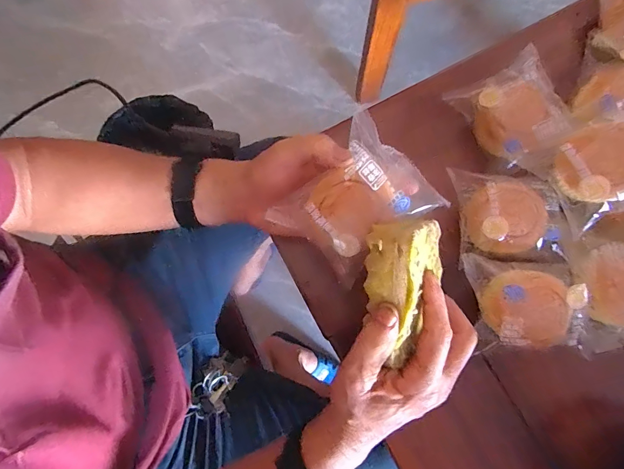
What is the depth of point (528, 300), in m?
0.310
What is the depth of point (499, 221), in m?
0.334
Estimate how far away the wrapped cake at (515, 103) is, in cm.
36.2
